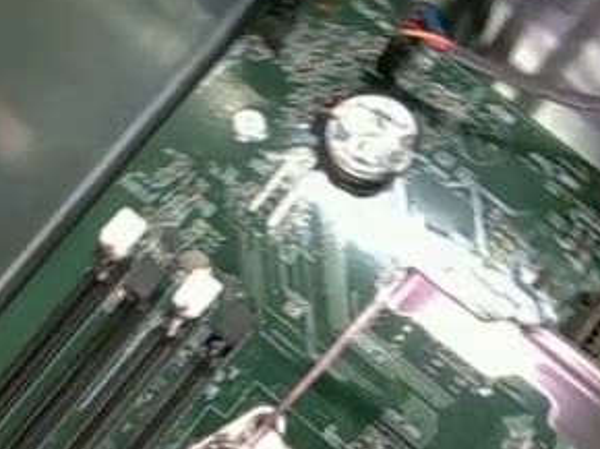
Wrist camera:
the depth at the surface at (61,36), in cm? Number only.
12.7
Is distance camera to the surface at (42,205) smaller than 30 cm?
yes
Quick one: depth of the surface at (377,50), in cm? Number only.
20.5
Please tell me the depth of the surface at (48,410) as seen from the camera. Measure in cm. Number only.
17.4
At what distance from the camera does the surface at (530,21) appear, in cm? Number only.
22.9
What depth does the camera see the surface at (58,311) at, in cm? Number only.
17.9
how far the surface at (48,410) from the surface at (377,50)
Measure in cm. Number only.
11.5
